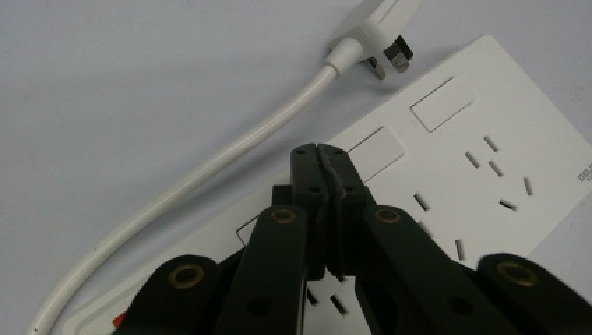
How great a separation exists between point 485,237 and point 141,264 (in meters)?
0.141

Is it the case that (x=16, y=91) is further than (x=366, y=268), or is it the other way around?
(x=16, y=91)

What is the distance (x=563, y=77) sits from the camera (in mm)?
178

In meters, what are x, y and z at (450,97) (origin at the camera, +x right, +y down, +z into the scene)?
(0.069, -0.032, 0.135)

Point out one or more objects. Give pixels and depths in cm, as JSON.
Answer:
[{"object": "white plug", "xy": [374, 27], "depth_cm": 12.9}, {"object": "strip", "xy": [453, 161], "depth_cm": 12.7}]

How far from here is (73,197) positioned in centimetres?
12.8

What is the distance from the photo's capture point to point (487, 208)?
124 mm

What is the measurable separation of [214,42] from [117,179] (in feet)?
0.267

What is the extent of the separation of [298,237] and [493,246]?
0.318 ft

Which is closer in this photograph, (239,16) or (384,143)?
(384,143)

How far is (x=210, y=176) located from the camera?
124 mm

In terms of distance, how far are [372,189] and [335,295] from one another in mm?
42

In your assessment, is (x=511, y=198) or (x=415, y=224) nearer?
(x=415, y=224)

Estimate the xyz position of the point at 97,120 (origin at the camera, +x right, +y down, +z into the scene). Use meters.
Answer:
(-0.091, -0.022, 0.137)

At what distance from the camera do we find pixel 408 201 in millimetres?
120

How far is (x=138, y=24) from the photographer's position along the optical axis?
0.152 meters

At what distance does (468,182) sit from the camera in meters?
0.126

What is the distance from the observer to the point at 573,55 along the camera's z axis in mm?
183
